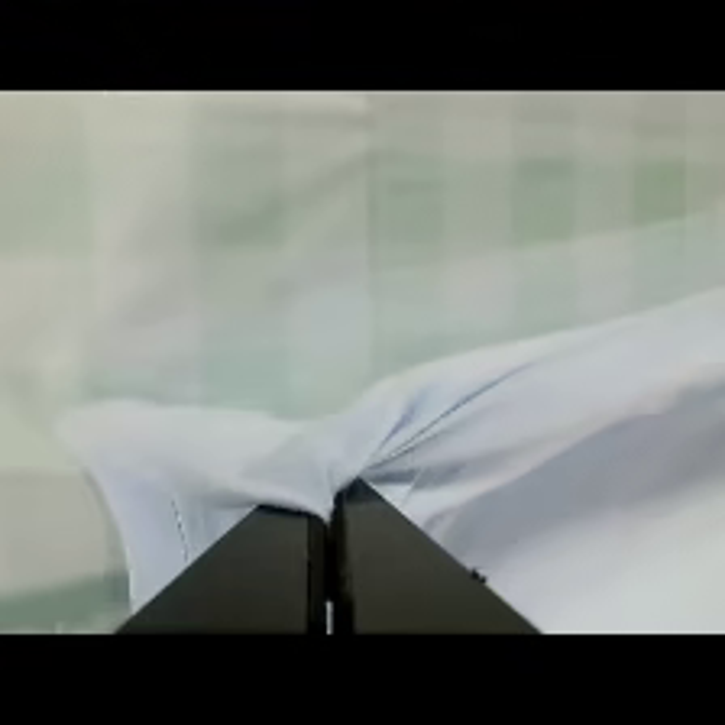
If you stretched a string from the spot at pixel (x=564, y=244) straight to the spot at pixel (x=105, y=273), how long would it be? The distance is about 22.6 cm.
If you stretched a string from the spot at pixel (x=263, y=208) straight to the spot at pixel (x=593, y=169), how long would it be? The distance is about 18.1 cm.
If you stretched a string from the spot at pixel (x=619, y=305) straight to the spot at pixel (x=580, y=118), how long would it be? The distance is about 9.9 cm.
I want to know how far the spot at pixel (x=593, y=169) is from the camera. It's about 39.6 cm away.
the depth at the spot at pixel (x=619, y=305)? About 41.1 cm from the camera.
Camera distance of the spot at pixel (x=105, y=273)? The camera is 29.6 cm from the spot at pixel (x=105, y=273).
